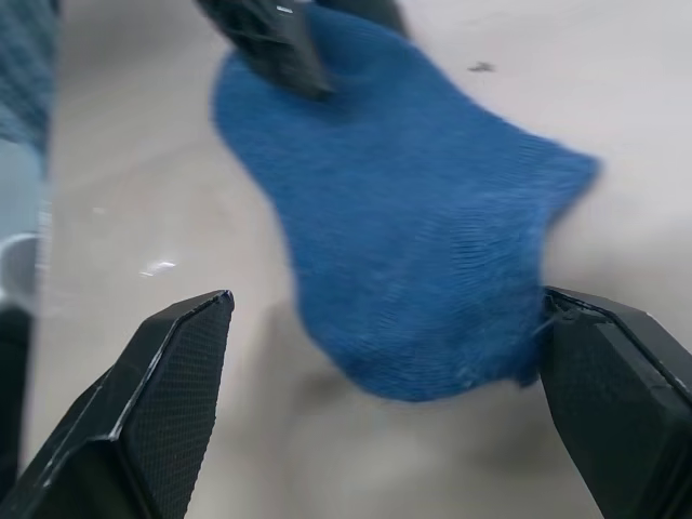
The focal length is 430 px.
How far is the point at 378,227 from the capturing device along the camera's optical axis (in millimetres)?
113

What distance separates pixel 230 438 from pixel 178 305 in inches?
1.46

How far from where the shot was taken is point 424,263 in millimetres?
103

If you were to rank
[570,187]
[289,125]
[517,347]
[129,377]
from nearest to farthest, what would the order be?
[129,377], [517,347], [570,187], [289,125]

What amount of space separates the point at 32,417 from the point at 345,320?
93 mm

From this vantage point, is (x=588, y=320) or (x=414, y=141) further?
(x=414, y=141)

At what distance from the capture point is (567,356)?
78 mm

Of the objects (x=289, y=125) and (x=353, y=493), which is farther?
(x=289, y=125)

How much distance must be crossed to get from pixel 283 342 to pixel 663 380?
0.258ft

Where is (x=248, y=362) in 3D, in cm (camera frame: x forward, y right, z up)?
(11.0, -2.4, -2.7)

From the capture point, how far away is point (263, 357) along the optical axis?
10.9 centimetres

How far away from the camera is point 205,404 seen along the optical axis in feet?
0.264

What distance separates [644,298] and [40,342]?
17.0 centimetres

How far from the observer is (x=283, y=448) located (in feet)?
0.318

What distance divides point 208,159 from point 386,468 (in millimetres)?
124

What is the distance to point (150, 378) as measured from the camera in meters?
0.062

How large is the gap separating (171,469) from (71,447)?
1.7cm

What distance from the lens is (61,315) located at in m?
0.137

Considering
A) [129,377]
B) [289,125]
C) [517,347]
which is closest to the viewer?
[129,377]

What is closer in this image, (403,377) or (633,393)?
(633,393)

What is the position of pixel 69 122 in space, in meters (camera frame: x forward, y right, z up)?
(0.201, -0.130, 0.066)

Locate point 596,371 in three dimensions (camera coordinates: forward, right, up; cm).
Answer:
(7.1, 4.3, -1.9)

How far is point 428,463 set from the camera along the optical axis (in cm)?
8.7
